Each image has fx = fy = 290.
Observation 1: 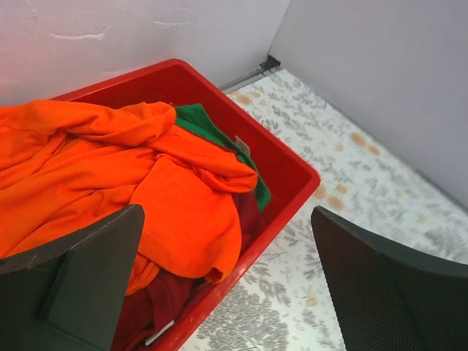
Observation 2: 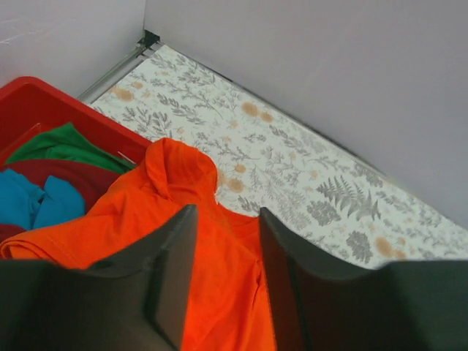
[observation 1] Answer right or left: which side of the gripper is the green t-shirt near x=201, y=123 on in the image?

left

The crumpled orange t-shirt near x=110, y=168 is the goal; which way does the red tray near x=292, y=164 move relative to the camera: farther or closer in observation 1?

closer

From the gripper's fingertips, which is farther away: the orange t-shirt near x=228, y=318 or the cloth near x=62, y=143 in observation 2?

the cloth

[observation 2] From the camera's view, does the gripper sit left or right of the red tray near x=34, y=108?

right

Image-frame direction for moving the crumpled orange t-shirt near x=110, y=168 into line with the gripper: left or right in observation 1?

right

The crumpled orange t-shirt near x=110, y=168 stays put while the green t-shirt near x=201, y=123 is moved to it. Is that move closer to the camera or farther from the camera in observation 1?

closer

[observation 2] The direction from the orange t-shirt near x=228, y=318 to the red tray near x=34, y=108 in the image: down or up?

up

